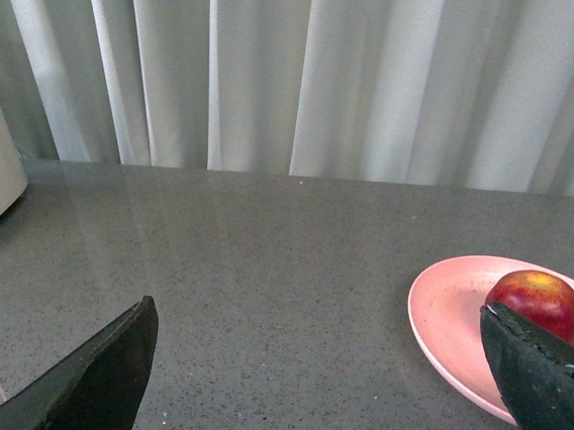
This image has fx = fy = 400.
Now find how far the point at (x=155, y=158) is from the point at (x=471, y=64). I need it in cm.
about 56.4 centimeters
Now find how far the point at (x=463, y=366) is from the point at (x=42, y=305). I need it in cm.
about 45.2 centimeters
Now find how far the point at (x=124, y=111) is from the point at (x=70, y=219). I need it in cm.
about 21.8 centimeters
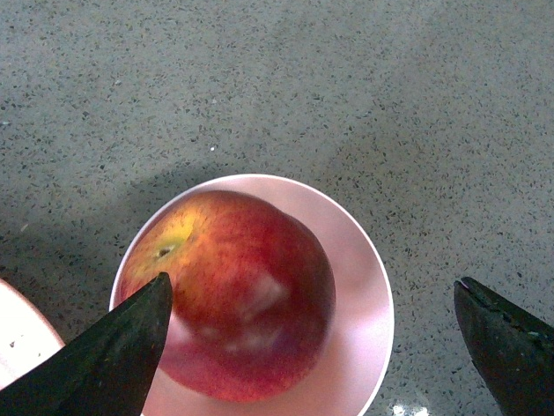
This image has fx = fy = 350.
Now find how far the point at (x=301, y=282) is from the point at (x=62, y=85). I need it in cm.
about 19.3 centimeters
Now find how far the point at (x=367, y=55) is from the point at (x=272, y=307). I need it in cm.
about 22.8 centimeters
Now find how far the point at (x=512, y=159) is from the point at (x=12, y=95). I need it in cm.
about 33.3 centimeters
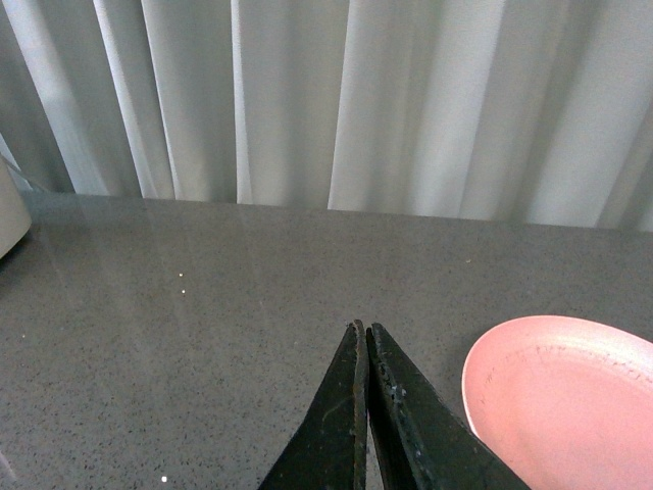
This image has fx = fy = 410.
Now find how far the point at (x=72, y=250) is from the point at (x=612, y=295). I need it in cm.
about 72.2 centimeters
Now find how far the point at (x=100, y=450) is from the point at (x=67, y=111). I need it in cm.
about 53.8 centimeters
Now find how far the point at (x=245, y=106) is from the point at (x=72, y=212). I need it in cm.
about 36.2 centimeters
